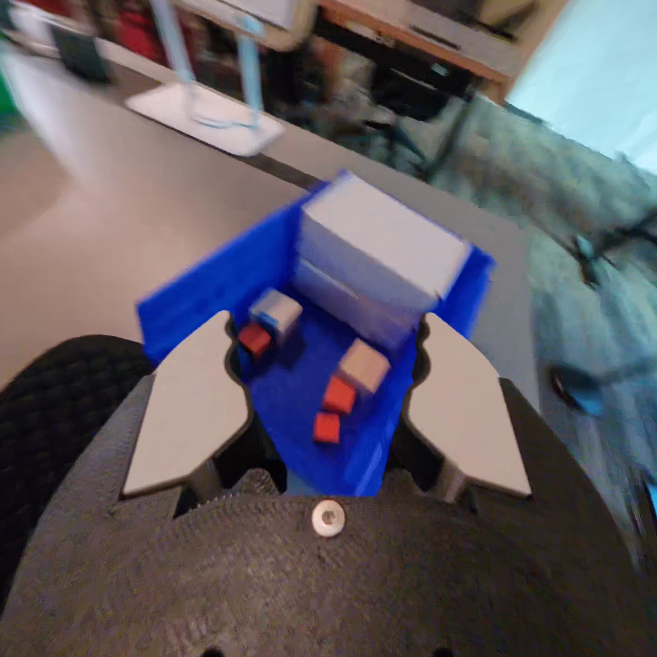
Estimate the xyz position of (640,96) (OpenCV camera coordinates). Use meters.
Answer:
(3.373, -2.507, 2.981)

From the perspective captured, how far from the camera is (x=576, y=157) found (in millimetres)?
3156

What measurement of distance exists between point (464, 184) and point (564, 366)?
1583 mm

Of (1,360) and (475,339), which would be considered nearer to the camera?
(1,360)

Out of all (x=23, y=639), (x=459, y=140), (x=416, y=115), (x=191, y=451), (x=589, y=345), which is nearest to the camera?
(x=23, y=639)

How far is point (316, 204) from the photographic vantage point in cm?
27.6

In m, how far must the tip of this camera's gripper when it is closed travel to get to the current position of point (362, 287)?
0.152

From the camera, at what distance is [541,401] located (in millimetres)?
1250

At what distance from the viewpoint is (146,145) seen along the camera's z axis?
1.432 ft

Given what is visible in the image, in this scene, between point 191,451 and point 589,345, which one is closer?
point 191,451

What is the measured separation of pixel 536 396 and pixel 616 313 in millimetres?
2082

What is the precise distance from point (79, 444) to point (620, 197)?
431.9cm

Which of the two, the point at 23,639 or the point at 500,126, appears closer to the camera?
the point at 23,639

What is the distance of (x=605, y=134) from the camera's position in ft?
10.800

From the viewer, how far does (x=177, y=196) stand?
0.394 m

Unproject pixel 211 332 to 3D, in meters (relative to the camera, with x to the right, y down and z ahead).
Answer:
(-0.045, 0.001, 0.106)

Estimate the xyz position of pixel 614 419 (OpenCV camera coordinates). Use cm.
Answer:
(134.1, 42.7, 129.4)

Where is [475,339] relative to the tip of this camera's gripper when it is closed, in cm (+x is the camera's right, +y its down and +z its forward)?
(20.2, 2.3, 23.5)

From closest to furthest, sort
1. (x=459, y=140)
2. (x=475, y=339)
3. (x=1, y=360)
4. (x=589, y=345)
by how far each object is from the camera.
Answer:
(x=1, y=360) < (x=475, y=339) < (x=589, y=345) < (x=459, y=140)

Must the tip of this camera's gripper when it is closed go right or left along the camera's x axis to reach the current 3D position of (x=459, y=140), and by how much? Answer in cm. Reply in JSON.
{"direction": "right", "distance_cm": 126.4}

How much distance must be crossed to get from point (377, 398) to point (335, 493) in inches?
4.27

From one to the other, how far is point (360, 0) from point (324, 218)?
1765 mm

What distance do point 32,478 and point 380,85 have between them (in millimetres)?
2056

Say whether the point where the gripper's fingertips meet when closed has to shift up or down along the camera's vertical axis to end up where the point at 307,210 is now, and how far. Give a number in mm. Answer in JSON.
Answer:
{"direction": "up", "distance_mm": 106}

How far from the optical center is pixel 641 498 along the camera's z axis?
111.7cm

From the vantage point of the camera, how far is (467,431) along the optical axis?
2.78 inches

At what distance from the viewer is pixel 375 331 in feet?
1.056
